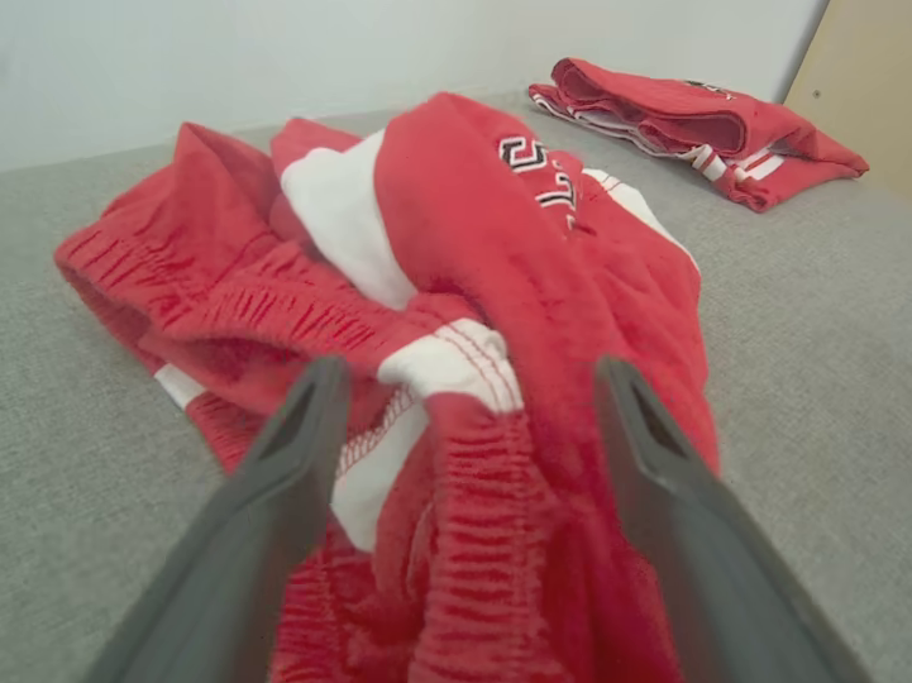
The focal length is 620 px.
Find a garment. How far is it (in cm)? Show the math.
Pixel: (703, 124)
Endpoints: (560, 60), (821, 183)
Size in the image = √((821 - 560)² + (183 - 60)²) = 289 px
Actual size ≈ 19.6 cm
Distance from the camera = focal length · actual size / size in the image = 620 · 19.6 / 289 = 42.0 cm
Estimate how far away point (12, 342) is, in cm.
19.9
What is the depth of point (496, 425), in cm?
11.0
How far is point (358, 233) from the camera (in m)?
0.15
